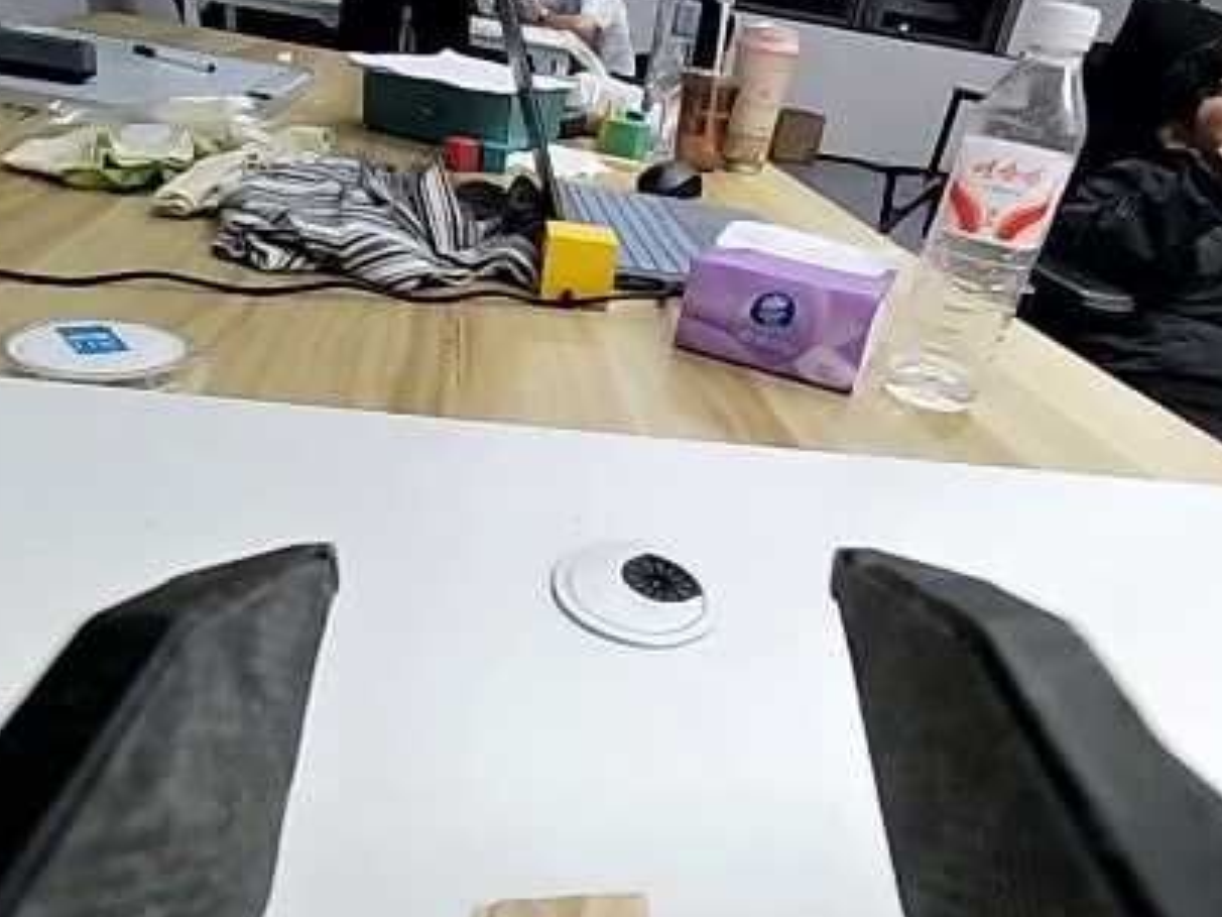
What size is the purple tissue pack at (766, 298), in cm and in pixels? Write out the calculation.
Physical size: about 11.4 cm
Edges: (692, 278), (872, 328)
Size in pixels = sqrt((872 - 692)^2 + (328 - 278)^2) = 187 px
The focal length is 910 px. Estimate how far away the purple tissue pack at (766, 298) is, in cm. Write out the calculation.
Distance = focal length * physical size / size in pixels = 910 * 11.4 / 187 = 55.5 cm
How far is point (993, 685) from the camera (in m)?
0.07
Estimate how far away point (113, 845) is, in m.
0.06
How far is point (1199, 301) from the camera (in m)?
1.12
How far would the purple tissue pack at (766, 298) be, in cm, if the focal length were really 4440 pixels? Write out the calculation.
Distance = focal length * physical size / size in pixels = 4440 * 11.4 / 187 = 270.7 cm
